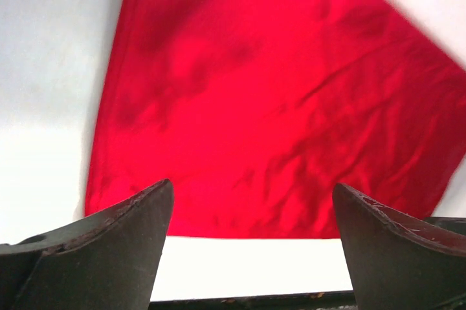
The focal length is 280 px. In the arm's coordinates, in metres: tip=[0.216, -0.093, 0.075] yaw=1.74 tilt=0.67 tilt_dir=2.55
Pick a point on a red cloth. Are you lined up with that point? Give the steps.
Red cloth: pixel (278, 98)
Spot straight below the gripper: (207, 147)
Offset right in the image ≈ 0.060 m
Offset up in the image ≈ 0.030 m
Image right, in the arm's axes = (cos(yaw), sin(yaw)) = (cos(1.74), sin(1.74)) = (-0.168, 0.986)
Image up, in the arm's axes = (-sin(yaw), cos(yaw)) = (-0.986, -0.168)
Move = offset right × image right + offset up × image up = 0.060 × (-0.168, 0.986) + 0.030 × (-0.986, -0.168) = (-0.040, 0.054) m
Goal = tip + move = (0.216, -0.093) + (-0.040, 0.054) = (0.176, -0.039) m
Length of the move = √((-0.040)² + 0.054²) = 0.067 m
Lined up (within 0.02 m)? 0.067 ≥ 0.02, so no
